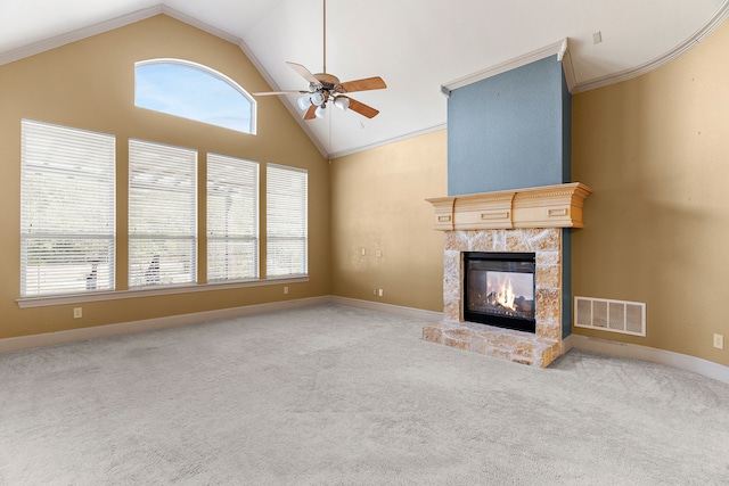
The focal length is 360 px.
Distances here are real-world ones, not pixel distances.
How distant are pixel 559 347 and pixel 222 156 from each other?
5454mm

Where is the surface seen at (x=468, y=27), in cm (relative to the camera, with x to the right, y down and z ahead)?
(119, -246, 409)

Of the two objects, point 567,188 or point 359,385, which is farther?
point 567,188

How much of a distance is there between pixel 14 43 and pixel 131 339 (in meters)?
3.59

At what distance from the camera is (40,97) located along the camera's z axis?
425cm

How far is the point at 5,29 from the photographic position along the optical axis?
3602 millimetres

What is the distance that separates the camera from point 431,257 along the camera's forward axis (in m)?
5.76

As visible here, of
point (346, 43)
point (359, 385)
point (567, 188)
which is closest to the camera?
point (359, 385)

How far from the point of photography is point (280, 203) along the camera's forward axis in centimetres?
668

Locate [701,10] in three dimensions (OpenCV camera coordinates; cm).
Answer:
(294, -203, 312)

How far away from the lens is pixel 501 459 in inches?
79.8

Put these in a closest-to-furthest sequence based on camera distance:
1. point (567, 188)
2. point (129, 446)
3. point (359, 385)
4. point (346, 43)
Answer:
point (129, 446)
point (359, 385)
point (567, 188)
point (346, 43)

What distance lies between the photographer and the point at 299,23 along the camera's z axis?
16.8 feet

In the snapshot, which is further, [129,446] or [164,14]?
[164,14]

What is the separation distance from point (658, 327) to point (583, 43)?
303 cm

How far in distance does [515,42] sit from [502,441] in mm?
3997

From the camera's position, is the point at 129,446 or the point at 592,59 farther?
the point at 592,59

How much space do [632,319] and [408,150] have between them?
3.91 metres

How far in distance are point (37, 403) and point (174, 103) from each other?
4.25 metres

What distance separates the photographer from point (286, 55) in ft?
18.8

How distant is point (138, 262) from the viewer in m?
5.02

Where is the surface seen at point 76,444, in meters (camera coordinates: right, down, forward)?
(-1.75, 1.22, 2.18)

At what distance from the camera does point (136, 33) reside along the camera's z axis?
4.98 m
